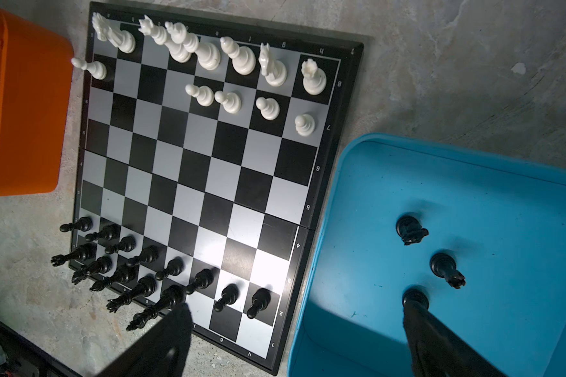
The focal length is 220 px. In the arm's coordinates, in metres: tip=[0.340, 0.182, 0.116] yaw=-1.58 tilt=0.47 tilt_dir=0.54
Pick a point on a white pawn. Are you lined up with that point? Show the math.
White pawn: at (241, 54)
Where the gripper would land: (314, 265)
Gap right in the picture ≈ -0.062 m
Gap up in the picture ≈ 0.144 m
Picture right, in the arm's axes = (cos(yaw), sin(yaw)) = (cos(-1.58), sin(-1.58)) = (-0.009, -1.000)
Picture up, in the arm's axes = (-sin(yaw), cos(yaw)) = (1.000, -0.009)
Move = gap right × picture right + gap up × picture up = -0.062 × (-0.009, -1.000) + 0.144 × (1.000, -0.009) = (0.145, 0.061) m
Goal = tip + move = (0.340, 0.182) + (0.145, 0.061) = (0.485, 0.243) m
Length of the move = √(0.145² + 0.061²) = 0.157 m
Lined up (within 0.02 m)? 0.157 ≥ 0.02, so no
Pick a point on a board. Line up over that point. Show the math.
Board: at (208, 182)
Where the gripper would land: (314, 265)
Gap right in the picture ≈ -0.107 m
Gap up in the picture ≈ 0.050 m
Picture right, in the arm's axes = (cos(yaw), sin(yaw)) = (cos(-1.58), sin(-1.58)) = (-0.009, -1.000)
Picture up, in the arm's axes = (-sin(yaw), cos(yaw)) = (1.000, -0.009)
Move = gap right × picture right + gap up × picture up = -0.107 × (-0.009, -1.000) + 0.050 × (1.000, -0.009) = (0.051, 0.107) m
Goal = tip + move = (0.340, 0.182) + (0.051, 0.107) = (0.391, 0.289) m
Length of the move = √(0.051² + 0.107²) = 0.119 m
Lined up already (within 0.02 m)? 0.119 ≥ 0.02, so no
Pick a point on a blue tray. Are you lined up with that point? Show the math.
Blue tray: at (501, 210)
Where the gripper would land: (314, 265)
Gap right in the picture ≈ 0.132 m
Gap up in the picture ≈ 0.031 m
Picture right, in the arm's axes = (cos(yaw), sin(yaw)) = (cos(-1.58), sin(-1.58)) = (-0.009, -1.000)
Picture up, in the arm's axes = (-sin(yaw), cos(yaw)) = (1.000, -0.009)
Move = gap right × picture right + gap up × picture up = 0.132 × (-0.009, -1.000) + 0.031 × (1.000, -0.009) = (0.030, -0.132) m
Goal = tip + move = (0.340, 0.182) + (0.030, -0.132) = (0.370, 0.050) m
Length of the move = √(0.030² + (-0.132)²) = 0.135 m
Lined up (within 0.02 m)? 0.135 ≥ 0.02, so no
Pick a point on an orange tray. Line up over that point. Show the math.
Orange tray: at (36, 110)
Where the gripper would land: (314, 265)
Gap right in the picture ≈ -0.316 m
Gap up in the picture ≈ 0.122 m
Picture right, in the arm's axes = (cos(yaw), sin(yaw)) = (cos(-1.58), sin(-1.58)) = (-0.009, -1.000)
Picture up, in the arm's axes = (-sin(yaw), cos(yaw)) = (1.000, -0.009)
Move = gap right × picture right + gap up × picture up = -0.316 × (-0.009, -1.000) + 0.122 × (1.000, -0.009) = (0.125, 0.315) m
Goal = tip + move = (0.340, 0.182) + (0.125, 0.315) = (0.465, 0.497) m
Length of the move = √(0.125² + 0.315²) = 0.339 m
Lined up already (within 0.02 m)? 0.339 ≥ 0.02, so no
